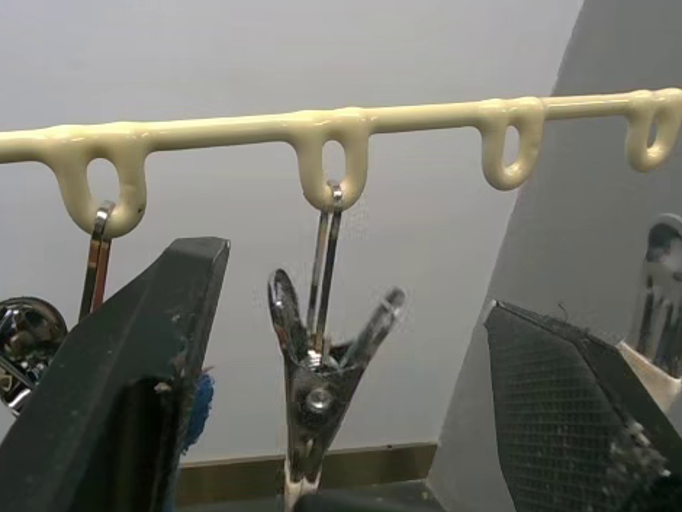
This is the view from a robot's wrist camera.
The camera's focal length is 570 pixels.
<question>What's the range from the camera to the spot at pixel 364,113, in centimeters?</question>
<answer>13.6 cm</answer>
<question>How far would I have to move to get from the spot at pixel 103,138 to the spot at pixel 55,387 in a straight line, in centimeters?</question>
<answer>7.2 cm</answer>
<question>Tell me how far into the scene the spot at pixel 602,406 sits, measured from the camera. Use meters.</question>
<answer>0.073 m</answer>
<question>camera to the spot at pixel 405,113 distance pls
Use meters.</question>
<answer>0.141 m</answer>
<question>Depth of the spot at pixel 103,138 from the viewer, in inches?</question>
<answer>4.7 in</answer>
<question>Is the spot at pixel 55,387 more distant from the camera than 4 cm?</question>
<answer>Yes</answer>
